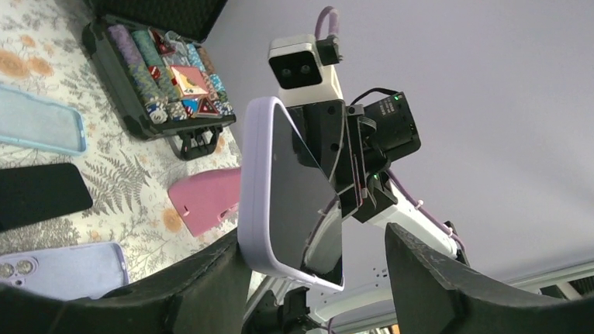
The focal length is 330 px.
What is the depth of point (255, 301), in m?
0.75
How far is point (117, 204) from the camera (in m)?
0.52
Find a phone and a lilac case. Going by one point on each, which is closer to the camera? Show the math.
Phone: pixel (291, 210), depth ~ 14.5 cm
Lilac case: pixel (64, 273), depth ~ 40.8 cm
Depths: 14.5 < 40.8
Closer: phone
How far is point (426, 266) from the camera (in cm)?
9.1
